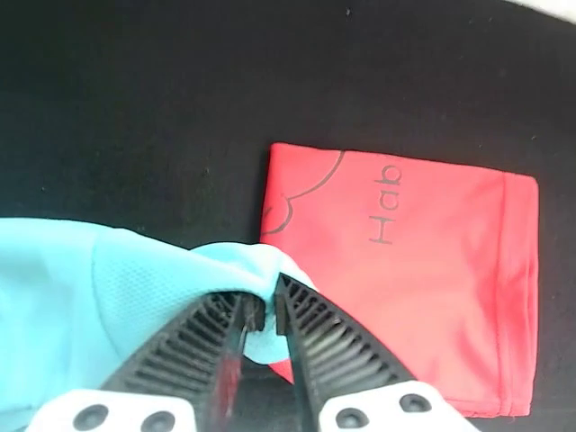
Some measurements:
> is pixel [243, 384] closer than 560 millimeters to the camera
yes
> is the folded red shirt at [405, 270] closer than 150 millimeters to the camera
no
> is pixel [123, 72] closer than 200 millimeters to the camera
no
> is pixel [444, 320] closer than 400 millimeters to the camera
yes
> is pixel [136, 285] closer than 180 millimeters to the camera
yes
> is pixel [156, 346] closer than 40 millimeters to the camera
no
